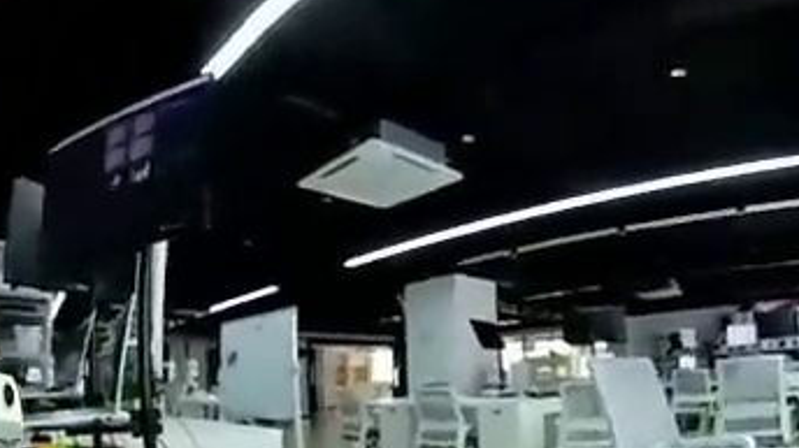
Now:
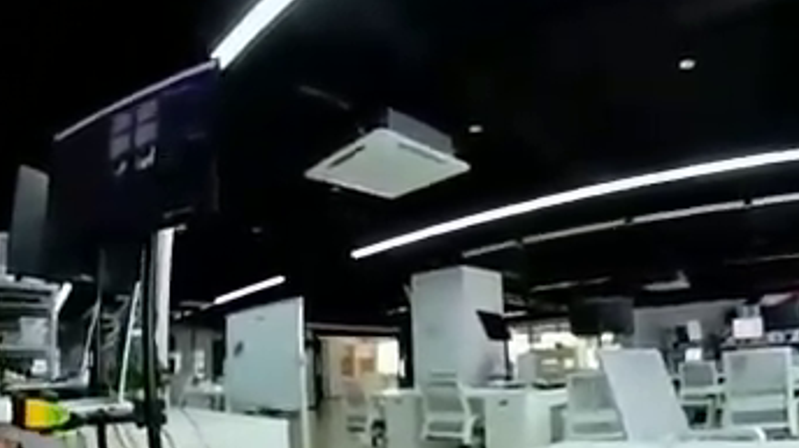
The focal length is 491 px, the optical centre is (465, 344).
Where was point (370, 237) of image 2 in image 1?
[364, 247]
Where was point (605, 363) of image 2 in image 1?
[596, 372]
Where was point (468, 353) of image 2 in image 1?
[461, 362]
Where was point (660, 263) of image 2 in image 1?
[653, 271]
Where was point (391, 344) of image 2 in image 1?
[385, 353]
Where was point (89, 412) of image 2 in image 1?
[86, 421]
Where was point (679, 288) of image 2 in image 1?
[672, 296]
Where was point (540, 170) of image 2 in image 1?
[532, 179]
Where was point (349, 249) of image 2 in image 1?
[343, 259]
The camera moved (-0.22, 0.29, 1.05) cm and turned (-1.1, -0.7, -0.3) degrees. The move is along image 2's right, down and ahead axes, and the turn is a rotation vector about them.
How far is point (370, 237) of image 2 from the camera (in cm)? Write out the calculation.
Match in image 1: (364, 247)
Lens distortion: small
Corrected for the turn = (364, 247) rotated by (1.1, 0.7, 0.3) degrees = (370, 237)
Parallax in x = 370 - 370 = 0 px, too small to triangulate
Depth ≈ 488.2 cm
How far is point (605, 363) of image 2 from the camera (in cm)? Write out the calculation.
Match in image 1: (596, 372)
Lens distortion: small
Corrected for the turn = (596, 372) rotated by (1.1, 0.7, 0.3) degrees = (602, 363)
Parallax in x = 602 - 605 = -3 px, too small to triangulate
Depth ≈ 143.0 cm
